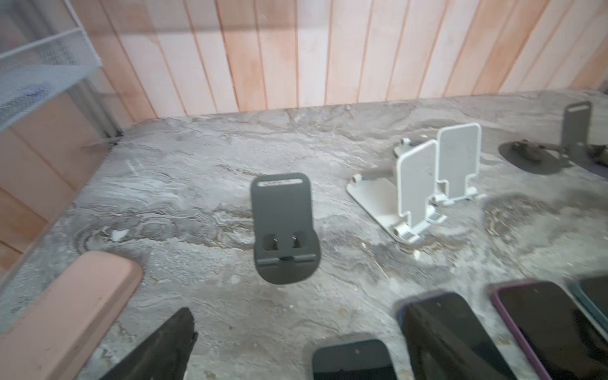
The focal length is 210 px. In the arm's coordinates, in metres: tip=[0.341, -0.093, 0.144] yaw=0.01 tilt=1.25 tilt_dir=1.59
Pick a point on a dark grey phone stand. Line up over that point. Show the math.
Dark grey phone stand: at (286, 248)
Where the gripper would land: (301, 371)
Error right in the picture ≈ -0.012 m
Error up in the picture ≈ 0.079 m
Picture right, in the arm's axes = (cos(yaw), sin(yaw)) = (cos(0.01), sin(0.01)) = (1.000, 0.010)
Picture up, in the arm's axes = (-sin(yaw), cos(yaw)) = (-0.010, 1.000)
Move = error right * picture right + error up * picture up = -0.012 * (1.000, 0.010) + 0.079 * (-0.010, 1.000) = (-0.013, 0.079) m
Target = tip + move = (0.341, -0.093) + (-0.013, 0.079) = (0.328, -0.014) m
Distance to move = sqrt((-0.013)^2 + 0.079^2) = 0.080 m
Lined up already (within 0.02 m)? 0.080 >= 0.02, so no
